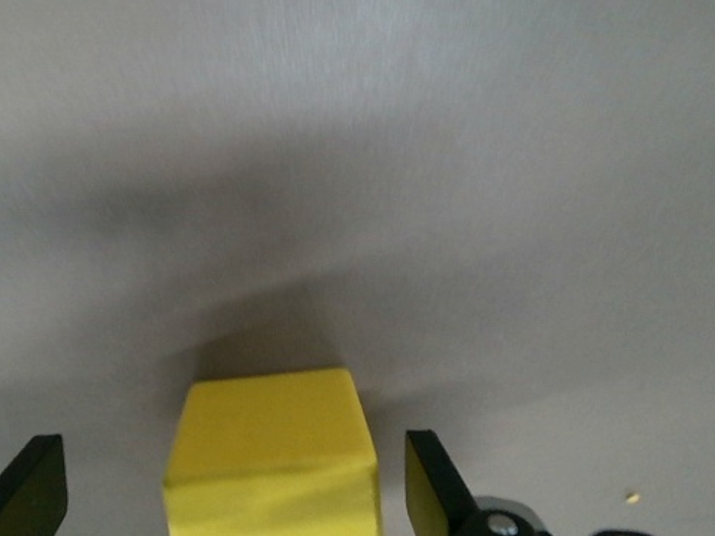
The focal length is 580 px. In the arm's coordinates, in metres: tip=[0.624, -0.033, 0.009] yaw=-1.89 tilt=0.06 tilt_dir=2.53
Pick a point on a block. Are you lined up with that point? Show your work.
Block: pixel (272, 484)
Going straight down, the gripper lands at: (235, 442)
Gap right in the image ≈ 0.010 m
Gap up in the image ≈ 0.010 m (measured parallel to the ground, though from here the point appears below the landing spot)
Image right, in the arm's axes = (cos(yaw), sin(yaw)) = (cos(-1.89), sin(-1.89)) = (-0.314, -0.949)
Image up, in the arm's axes = (-sin(yaw), cos(yaw)) = (0.949, -0.314)
Move = gap right × image right + gap up × image up = 0.010 × (-0.314, -0.949) + 0.010 × (0.949, -0.314) = (0.006, -0.013) m
Goal = tip + move = (0.624, -0.033) + (0.006, -0.013) = (0.630, -0.046) m
Length of the move = √(0.006² + (-0.013)²) = 0.014 m
Lined up (within 0.02 m)? 0.014 < 0.02, so yes
